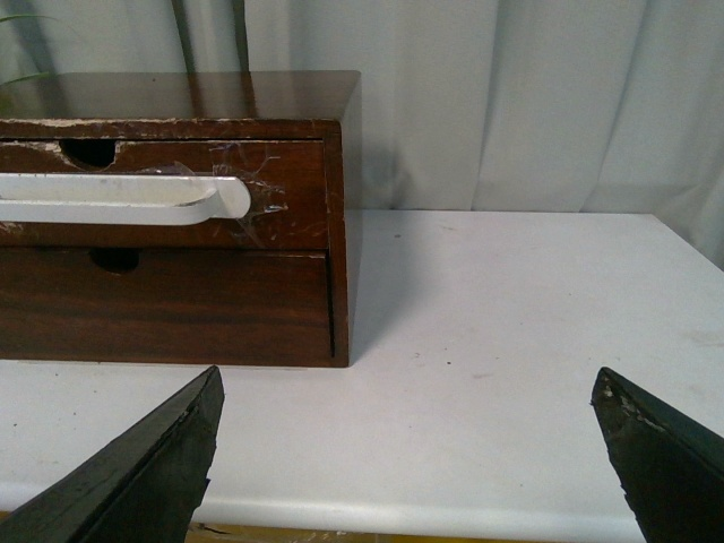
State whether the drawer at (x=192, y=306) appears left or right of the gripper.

left

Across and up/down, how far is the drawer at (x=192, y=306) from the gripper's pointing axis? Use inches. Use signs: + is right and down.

(-5.7, 5.2)

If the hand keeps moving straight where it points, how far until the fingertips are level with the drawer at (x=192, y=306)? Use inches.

8.9

